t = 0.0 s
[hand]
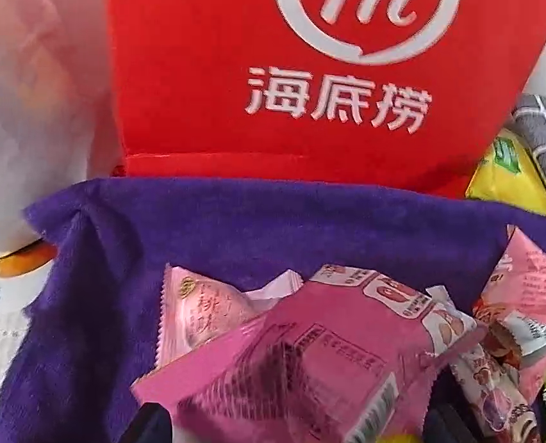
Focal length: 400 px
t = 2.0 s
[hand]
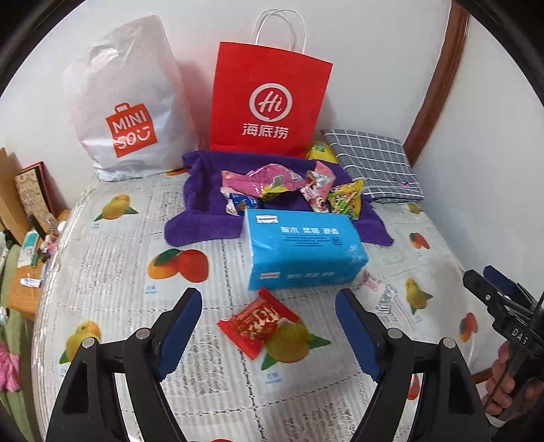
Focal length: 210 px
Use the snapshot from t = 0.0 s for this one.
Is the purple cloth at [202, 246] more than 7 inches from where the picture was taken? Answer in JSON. {"result": true}
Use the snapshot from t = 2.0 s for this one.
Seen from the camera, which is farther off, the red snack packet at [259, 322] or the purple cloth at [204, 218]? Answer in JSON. {"result": "purple cloth"}
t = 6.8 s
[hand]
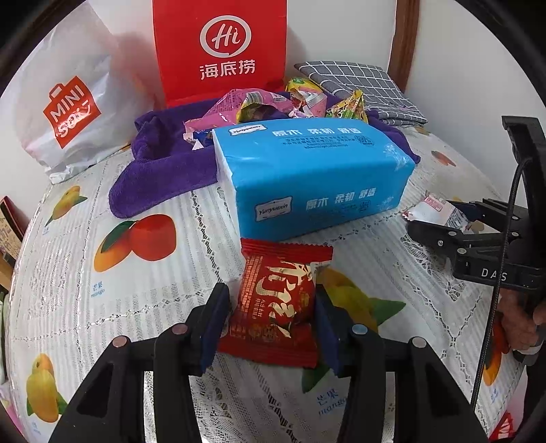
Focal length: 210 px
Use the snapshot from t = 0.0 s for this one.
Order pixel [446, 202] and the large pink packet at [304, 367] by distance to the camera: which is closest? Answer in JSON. {"result": "large pink packet at [304, 367]"}
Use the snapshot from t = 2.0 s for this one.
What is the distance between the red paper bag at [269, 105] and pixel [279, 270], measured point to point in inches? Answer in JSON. {"result_in": 12.4}
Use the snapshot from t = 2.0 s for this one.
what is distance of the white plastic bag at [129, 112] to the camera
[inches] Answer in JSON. {"result_in": 9.9}
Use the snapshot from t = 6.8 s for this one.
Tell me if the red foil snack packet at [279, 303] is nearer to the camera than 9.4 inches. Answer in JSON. {"result": true}
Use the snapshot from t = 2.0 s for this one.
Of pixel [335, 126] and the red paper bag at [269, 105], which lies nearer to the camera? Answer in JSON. {"result": "red paper bag at [269, 105]"}
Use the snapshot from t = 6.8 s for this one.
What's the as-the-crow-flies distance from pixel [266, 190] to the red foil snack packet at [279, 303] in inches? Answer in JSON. {"result_in": 2.4}
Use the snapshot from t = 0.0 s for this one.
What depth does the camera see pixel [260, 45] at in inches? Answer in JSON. {"result_in": 6.7}
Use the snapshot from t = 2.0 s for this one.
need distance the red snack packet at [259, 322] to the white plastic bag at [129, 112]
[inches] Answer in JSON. {"result_in": 15.0}
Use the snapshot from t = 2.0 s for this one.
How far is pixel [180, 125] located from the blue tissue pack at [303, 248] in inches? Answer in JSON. {"result_in": 12.3}
